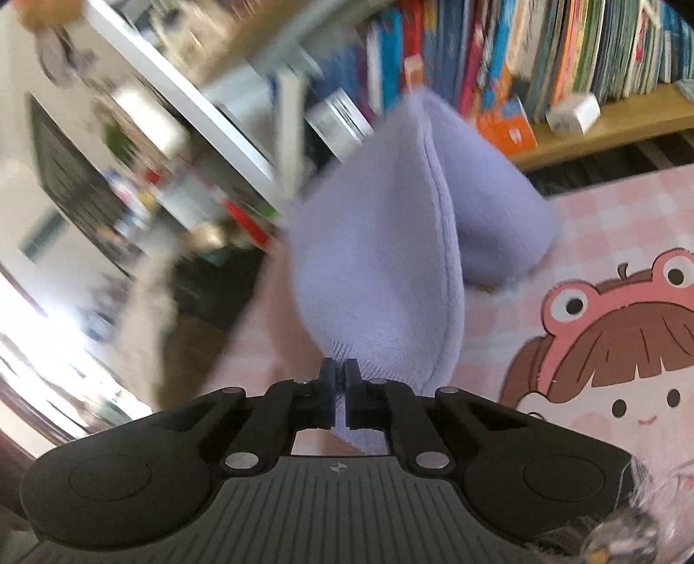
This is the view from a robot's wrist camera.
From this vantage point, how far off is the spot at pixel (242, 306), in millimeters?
~589 mm
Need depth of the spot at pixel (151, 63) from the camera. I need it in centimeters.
~30.9 cm
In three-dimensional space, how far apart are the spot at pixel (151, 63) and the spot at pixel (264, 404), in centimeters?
~47.5 cm
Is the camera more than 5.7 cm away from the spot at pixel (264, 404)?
yes
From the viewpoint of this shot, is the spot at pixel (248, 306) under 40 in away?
yes
